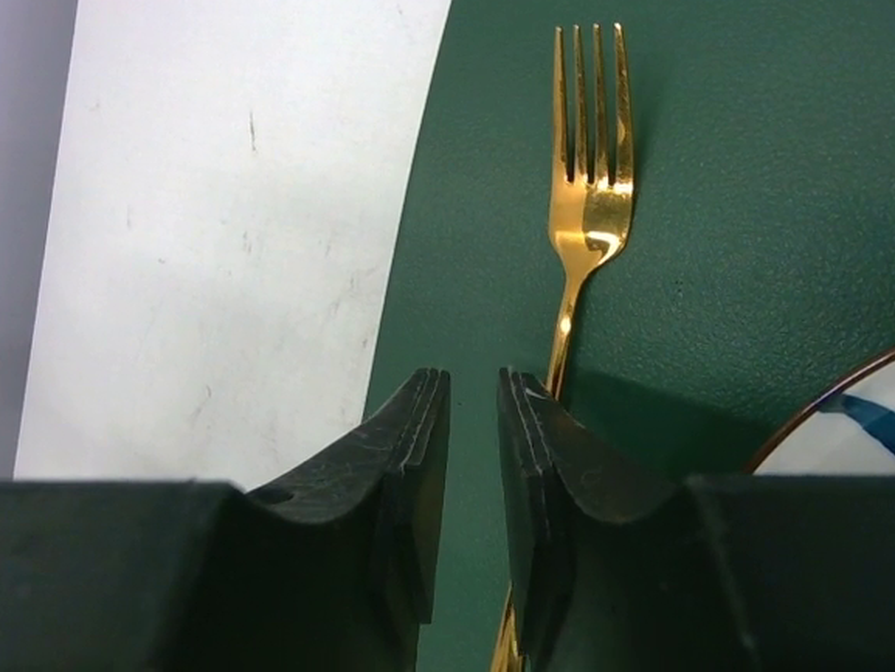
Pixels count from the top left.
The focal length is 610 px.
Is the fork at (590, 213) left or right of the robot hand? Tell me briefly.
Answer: Right, no doubt.
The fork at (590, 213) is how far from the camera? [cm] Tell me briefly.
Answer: Maybe 16.2 cm.
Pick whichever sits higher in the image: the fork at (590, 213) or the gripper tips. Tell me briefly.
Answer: In the image, the fork at (590, 213) appears higher than the gripper tips.
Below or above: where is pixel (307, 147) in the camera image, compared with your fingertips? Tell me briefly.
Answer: In the camera image, pixel (307, 147) is above the fingertips.
